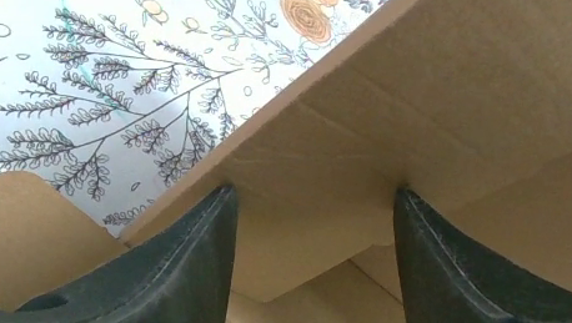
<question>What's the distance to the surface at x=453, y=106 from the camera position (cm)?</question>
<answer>About 11.6 cm</answer>
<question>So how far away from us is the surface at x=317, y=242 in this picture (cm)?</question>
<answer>About 16.8 cm</answer>
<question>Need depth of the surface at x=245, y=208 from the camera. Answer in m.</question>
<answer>About 0.157 m</answer>
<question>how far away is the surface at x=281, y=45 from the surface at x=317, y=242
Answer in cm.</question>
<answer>About 15.3 cm</answer>
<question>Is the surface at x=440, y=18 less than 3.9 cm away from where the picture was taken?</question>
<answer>No</answer>
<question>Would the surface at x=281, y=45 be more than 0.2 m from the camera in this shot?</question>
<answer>Yes</answer>
